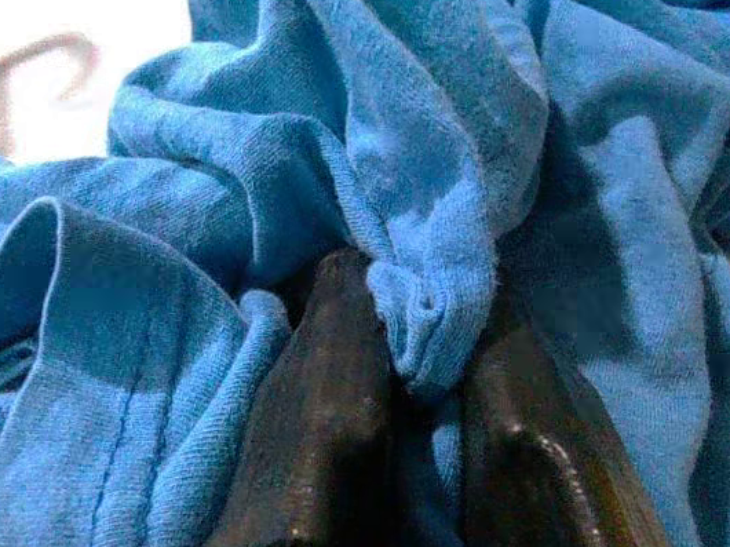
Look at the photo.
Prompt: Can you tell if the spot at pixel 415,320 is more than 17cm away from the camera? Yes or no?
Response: No.

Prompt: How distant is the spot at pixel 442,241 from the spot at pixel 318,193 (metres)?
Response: 0.026m.

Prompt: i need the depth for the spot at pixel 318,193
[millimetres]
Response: 87mm.

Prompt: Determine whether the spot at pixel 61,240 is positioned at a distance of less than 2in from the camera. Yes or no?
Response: No.

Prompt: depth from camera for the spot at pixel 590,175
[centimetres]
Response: 9.7cm.

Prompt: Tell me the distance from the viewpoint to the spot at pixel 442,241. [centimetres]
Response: 6.8cm.

